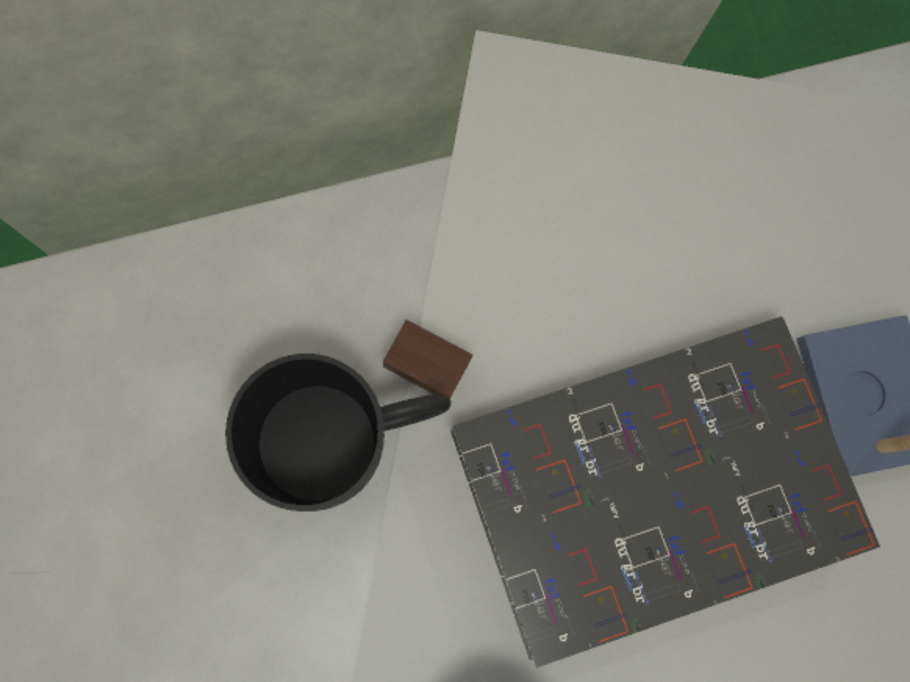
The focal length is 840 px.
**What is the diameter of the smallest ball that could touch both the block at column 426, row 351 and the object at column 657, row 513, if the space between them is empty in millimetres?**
18 mm

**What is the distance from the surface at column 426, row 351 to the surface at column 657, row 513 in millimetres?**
172 mm

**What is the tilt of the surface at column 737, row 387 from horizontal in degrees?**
0 deg

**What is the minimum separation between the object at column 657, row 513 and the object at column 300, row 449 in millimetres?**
10 mm

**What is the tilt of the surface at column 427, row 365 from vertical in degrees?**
90 deg

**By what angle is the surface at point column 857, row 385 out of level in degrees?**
0 deg

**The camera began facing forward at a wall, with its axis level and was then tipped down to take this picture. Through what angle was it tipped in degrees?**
77 deg

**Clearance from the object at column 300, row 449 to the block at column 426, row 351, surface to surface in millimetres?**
9 mm

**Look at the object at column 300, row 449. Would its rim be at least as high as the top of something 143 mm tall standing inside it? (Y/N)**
N

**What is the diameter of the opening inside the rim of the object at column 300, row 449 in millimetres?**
82 mm

